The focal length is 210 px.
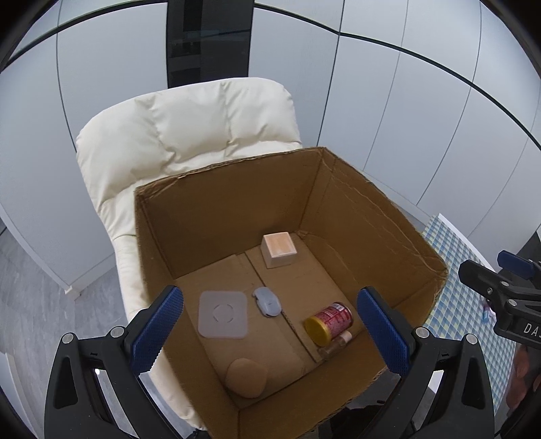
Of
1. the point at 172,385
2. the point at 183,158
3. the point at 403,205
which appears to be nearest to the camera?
the point at 172,385

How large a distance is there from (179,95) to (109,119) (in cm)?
15.3

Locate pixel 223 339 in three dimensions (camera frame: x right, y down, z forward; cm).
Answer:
(-7.3, 17.9, 29.4)

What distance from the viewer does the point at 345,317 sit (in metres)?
0.29

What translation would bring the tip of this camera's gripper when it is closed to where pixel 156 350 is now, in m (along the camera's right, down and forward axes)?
(-0.050, 0.020, -0.060)

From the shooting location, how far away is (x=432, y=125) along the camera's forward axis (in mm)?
823

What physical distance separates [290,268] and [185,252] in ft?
0.67

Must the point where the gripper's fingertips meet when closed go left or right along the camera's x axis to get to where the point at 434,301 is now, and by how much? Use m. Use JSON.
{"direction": "right", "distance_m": 0.168}

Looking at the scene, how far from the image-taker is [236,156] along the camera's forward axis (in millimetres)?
477

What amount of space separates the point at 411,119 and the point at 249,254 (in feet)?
4.10

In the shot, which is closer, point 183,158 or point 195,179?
point 195,179

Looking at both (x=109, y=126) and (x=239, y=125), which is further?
(x=239, y=125)

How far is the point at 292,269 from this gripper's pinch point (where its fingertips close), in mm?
283

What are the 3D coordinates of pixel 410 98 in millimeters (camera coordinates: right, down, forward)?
(838, -772, 831)

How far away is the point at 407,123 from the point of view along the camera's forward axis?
938 mm

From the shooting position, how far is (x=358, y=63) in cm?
92.0

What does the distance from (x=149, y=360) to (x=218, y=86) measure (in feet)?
1.61

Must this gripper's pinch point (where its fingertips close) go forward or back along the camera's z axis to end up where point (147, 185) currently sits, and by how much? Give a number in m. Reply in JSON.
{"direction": "forward", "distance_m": 0.075}

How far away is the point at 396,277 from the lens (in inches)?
10.49

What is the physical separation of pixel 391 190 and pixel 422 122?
0.55 metres

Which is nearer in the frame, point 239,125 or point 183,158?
point 183,158

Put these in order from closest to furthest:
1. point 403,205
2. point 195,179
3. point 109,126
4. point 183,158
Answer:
point 195,179 → point 109,126 → point 183,158 → point 403,205

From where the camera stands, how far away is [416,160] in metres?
1.02

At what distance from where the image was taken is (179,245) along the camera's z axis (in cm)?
29.8

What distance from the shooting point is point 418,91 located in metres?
0.77

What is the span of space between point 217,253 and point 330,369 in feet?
0.89

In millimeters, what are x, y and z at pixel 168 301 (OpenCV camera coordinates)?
(-49, 36, 89)
